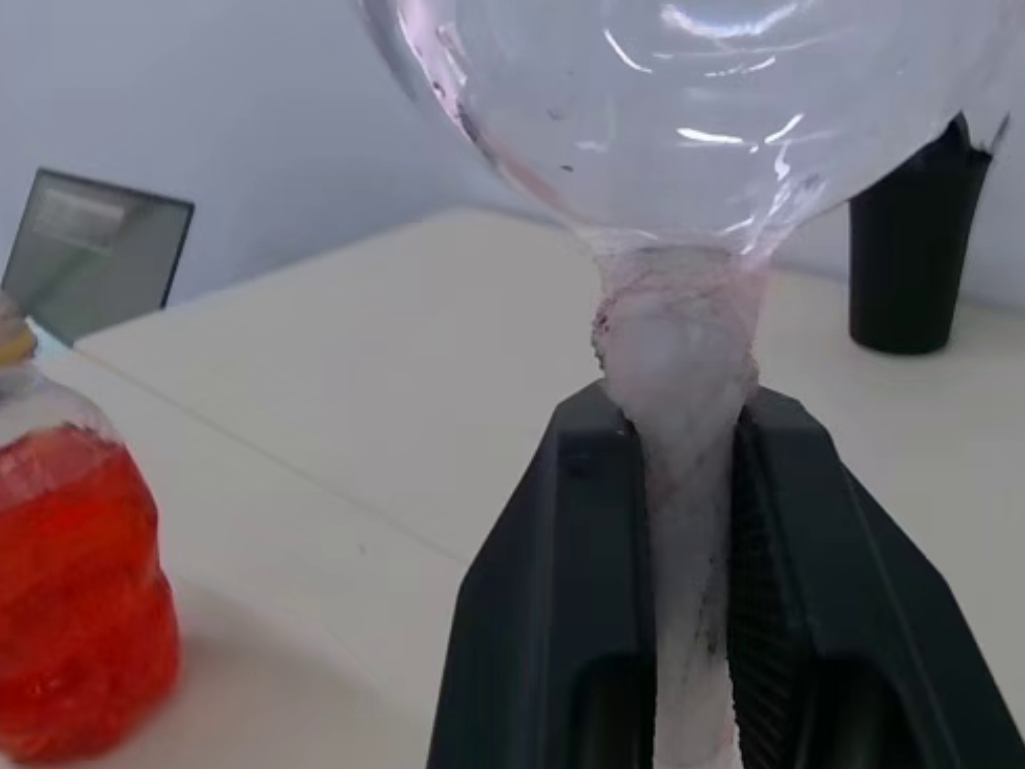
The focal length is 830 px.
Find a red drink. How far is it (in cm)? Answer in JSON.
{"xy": [30, 601], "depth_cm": 25.4}
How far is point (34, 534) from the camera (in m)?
0.25
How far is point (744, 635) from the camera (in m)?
0.07
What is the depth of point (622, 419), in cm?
8.0
